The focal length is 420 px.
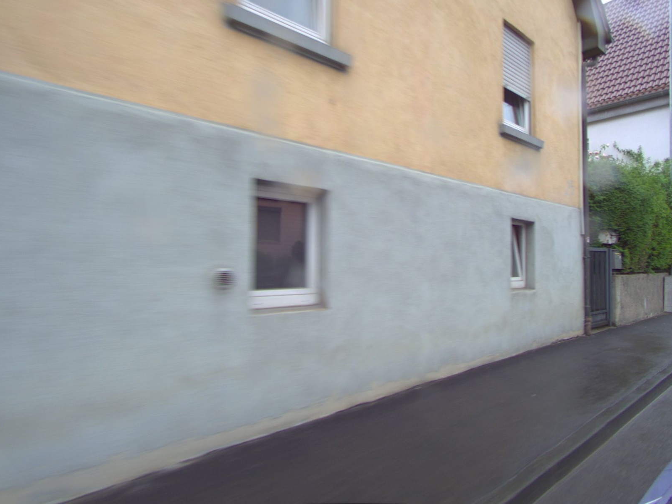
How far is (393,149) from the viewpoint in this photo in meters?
3.96

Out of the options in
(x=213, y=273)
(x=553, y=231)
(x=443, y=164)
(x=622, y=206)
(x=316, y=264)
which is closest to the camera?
(x=213, y=273)

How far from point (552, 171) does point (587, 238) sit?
4.80 feet

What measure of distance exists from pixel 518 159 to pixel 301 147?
11.5 ft

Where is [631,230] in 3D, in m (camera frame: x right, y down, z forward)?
(5.87, -0.41, 8.03)

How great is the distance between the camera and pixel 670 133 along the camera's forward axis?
1054 centimetres

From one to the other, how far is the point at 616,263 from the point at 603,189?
1428mm

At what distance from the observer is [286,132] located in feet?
10.6

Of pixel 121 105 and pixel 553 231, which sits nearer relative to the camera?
pixel 121 105

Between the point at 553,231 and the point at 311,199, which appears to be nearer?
the point at 311,199

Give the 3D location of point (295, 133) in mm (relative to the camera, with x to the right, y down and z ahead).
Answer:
(-320, -897, 3296)

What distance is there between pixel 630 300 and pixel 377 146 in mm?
7073

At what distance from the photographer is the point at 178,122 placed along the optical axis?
2664 mm

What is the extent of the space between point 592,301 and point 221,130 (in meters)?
6.55

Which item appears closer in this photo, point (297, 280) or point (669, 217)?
point (297, 280)

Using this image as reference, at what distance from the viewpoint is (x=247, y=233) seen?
2.96 m

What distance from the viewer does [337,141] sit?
11.6ft

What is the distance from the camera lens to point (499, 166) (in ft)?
16.9

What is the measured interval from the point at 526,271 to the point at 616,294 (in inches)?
126

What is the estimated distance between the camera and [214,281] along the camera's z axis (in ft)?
9.22

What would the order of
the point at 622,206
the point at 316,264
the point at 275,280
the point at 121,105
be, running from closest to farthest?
1. the point at 121,105
2. the point at 275,280
3. the point at 316,264
4. the point at 622,206

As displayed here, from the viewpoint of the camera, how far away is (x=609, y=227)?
26.0 ft

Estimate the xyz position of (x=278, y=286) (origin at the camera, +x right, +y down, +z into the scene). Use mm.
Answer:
(-450, 259, 3311)
